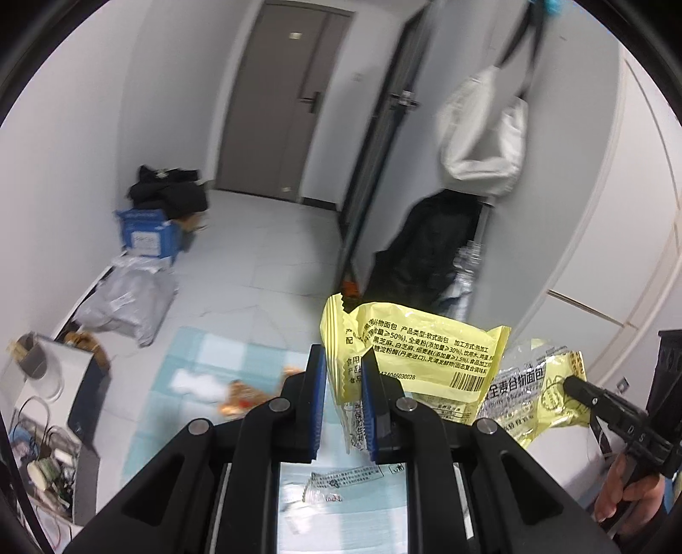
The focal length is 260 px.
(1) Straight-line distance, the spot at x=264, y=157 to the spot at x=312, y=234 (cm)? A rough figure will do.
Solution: 98 centimetres
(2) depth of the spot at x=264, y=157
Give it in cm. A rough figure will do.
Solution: 212 centimetres
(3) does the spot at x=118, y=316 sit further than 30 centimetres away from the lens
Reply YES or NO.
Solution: YES
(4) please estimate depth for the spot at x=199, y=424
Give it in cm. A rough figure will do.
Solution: 6 centimetres
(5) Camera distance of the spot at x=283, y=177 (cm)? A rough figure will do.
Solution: 226 centimetres
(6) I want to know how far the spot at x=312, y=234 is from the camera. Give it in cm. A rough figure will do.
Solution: 190 centimetres
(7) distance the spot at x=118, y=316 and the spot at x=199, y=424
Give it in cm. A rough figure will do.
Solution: 94 centimetres
